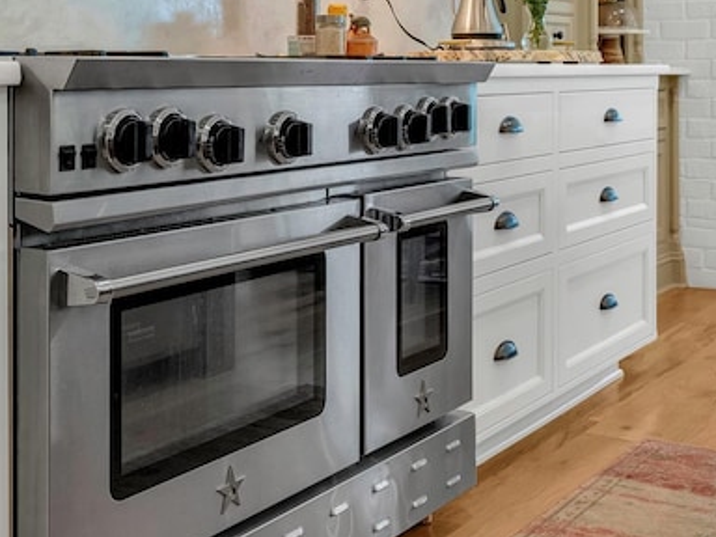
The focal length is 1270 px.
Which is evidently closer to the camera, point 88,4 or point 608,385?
point 88,4

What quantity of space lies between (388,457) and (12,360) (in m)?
0.94

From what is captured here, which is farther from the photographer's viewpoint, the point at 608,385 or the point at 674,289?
the point at 674,289

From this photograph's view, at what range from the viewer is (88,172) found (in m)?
1.57

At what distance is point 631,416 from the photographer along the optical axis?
347cm

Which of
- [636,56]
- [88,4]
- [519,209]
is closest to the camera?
[88,4]

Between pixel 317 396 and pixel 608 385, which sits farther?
pixel 608 385

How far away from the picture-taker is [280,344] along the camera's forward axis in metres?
1.98

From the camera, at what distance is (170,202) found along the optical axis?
171 centimetres

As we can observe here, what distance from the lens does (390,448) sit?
2367 millimetres

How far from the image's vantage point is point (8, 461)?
5.09 ft

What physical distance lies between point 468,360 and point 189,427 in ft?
3.17

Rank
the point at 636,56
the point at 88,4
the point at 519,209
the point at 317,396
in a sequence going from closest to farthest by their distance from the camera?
the point at 317,396 → the point at 88,4 → the point at 519,209 → the point at 636,56

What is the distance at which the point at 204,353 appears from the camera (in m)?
1.81

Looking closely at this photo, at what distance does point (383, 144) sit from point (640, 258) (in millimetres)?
1782

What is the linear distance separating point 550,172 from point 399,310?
945 millimetres

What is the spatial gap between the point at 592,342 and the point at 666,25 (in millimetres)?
2605

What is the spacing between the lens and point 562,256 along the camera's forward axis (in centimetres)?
323

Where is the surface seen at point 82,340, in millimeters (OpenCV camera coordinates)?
(-344, 90, 1570)

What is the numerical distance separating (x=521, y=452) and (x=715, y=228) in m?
2.82

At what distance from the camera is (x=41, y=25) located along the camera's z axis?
2403 millimetres

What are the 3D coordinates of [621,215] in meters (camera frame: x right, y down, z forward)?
(0.74, -0.15, 3.64)

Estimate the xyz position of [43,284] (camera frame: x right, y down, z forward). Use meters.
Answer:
(-0.38, 0.02, 1.51)
